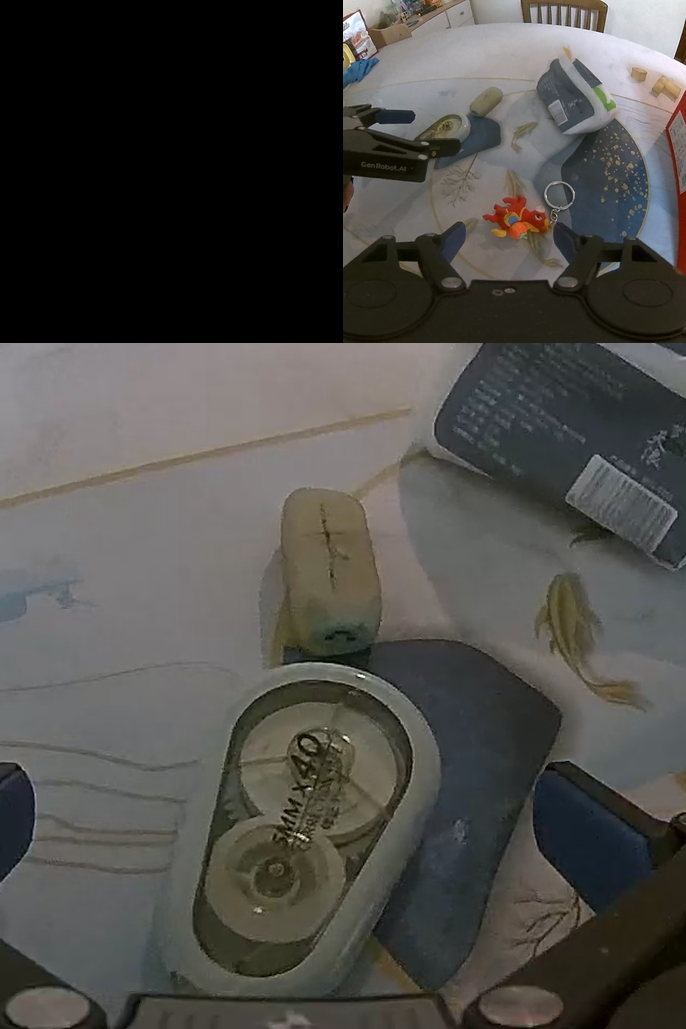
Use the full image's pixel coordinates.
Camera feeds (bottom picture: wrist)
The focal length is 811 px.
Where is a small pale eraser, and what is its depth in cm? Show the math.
Pixel: (330, 567)
Opposite edges: (284, 574), (376, 567)
Size in the image = sqrt((376 - 284)^2 + (574 - 567)^2) = 92 px
True size ≈ 2.4 cm
Depth = focal length * true size / size in the image = 811 * 2.4 / 92 = 21.2 cm
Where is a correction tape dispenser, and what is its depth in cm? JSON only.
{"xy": [301, 847], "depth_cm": 15.0}
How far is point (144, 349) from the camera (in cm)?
30.4
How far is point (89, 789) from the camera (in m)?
0.17
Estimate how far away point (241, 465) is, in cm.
25.5
